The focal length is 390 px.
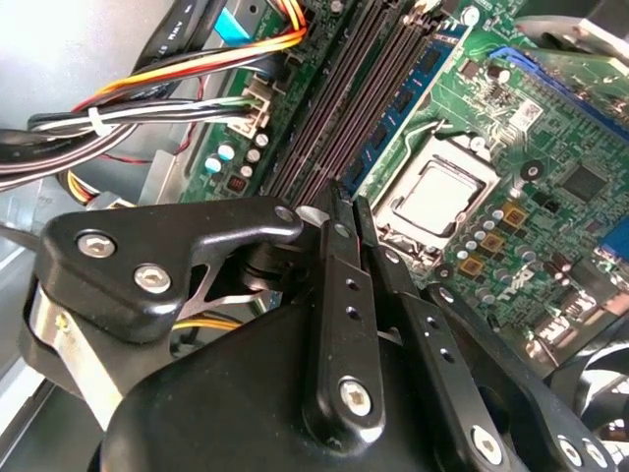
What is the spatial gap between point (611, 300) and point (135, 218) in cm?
24.0

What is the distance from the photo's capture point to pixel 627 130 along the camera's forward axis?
0.18 m

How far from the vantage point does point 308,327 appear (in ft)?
0.28

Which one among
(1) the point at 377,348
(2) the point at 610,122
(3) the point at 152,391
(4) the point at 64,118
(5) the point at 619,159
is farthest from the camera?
(5) the point at 619,159

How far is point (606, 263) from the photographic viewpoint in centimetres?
22.8

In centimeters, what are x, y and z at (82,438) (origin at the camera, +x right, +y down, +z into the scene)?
(-12.3, 10.9, 20.5)

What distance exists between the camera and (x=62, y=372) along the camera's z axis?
8.1 centimetres

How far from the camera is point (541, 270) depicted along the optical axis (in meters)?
0.23

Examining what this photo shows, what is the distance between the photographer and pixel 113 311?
0.225ft

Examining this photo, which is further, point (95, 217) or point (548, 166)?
point (548, 166)

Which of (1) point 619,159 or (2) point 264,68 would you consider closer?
(2) point 264,68

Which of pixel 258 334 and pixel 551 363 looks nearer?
pixel 258 334

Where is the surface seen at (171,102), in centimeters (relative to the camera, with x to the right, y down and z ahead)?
(-5.0, -4.6, 13.7)

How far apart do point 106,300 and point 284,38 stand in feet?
0.36

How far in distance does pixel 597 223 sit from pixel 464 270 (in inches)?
3.08

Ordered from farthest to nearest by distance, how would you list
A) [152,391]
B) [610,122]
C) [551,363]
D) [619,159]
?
[551,363] → [619,159] → [610,122] → [152,391]

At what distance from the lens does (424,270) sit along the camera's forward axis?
0.764 ft

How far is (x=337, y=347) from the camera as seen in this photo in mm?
75

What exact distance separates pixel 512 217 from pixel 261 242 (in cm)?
15.6

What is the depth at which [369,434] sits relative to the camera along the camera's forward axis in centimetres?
6.2

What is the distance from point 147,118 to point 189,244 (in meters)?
0.07

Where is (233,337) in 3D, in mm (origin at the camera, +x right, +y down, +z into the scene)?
(-16, 20, 76)

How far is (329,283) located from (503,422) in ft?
0.17
